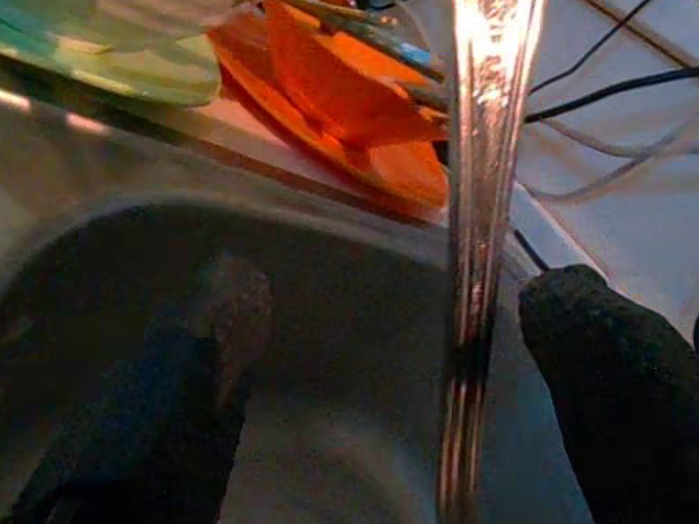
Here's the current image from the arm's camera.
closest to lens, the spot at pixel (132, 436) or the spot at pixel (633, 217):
The spot at pixel (132, 436)
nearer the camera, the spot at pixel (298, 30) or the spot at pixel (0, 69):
The spot at pixel (0, 69)
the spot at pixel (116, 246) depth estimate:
20.0 centimetres
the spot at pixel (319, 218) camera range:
28.9 centimetres
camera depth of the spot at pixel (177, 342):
7.4 centimetres
